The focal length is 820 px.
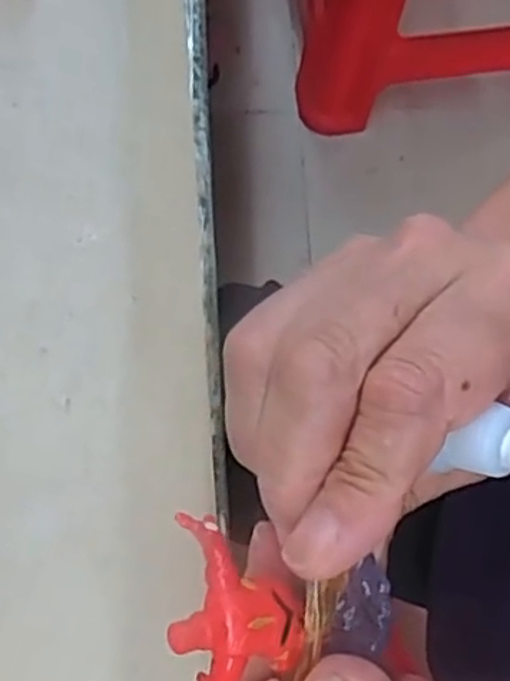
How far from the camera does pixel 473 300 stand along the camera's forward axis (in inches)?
7.38

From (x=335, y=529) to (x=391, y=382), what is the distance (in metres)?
0.034

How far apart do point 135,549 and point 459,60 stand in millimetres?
972

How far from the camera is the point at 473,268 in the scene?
0.193m

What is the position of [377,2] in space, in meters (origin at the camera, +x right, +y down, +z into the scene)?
(0.144, -0.403, 1.018)

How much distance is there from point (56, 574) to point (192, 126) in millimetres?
189

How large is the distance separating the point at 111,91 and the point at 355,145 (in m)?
0.871

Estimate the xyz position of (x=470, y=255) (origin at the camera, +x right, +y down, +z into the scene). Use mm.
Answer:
(50, -19, 196)

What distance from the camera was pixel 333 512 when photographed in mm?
177

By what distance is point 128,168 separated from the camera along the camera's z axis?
32.7cm

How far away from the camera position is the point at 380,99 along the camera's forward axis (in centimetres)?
117.9

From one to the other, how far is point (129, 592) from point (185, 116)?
0.193 metres

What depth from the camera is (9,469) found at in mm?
282

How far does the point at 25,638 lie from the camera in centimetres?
26.3

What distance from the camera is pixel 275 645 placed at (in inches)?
7.03

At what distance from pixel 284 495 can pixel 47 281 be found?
16.0cm

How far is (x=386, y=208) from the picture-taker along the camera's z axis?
1146 mm

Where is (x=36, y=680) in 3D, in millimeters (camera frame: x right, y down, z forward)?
(-72, 112, 259)
